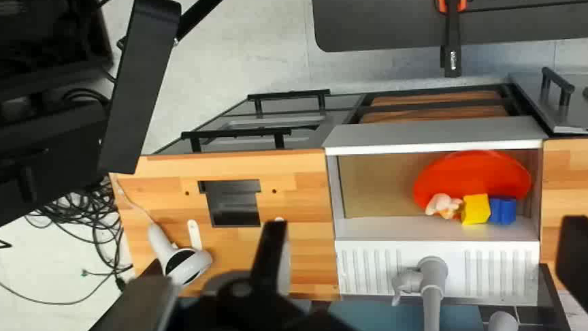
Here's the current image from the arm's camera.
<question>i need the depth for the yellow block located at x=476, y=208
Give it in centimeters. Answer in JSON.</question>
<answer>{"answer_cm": 82.7}</answer>
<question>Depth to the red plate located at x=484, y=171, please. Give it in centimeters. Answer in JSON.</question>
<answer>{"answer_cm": 77.7}</answer>
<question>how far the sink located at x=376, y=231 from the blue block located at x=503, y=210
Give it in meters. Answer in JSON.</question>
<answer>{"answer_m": 0.220}</answer>
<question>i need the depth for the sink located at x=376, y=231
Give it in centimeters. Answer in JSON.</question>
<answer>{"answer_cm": 87.7}</answer>
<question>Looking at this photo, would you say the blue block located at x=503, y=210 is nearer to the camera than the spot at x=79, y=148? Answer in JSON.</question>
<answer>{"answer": true}</answer>
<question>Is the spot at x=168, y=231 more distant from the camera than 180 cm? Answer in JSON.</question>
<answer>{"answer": false}</answer>
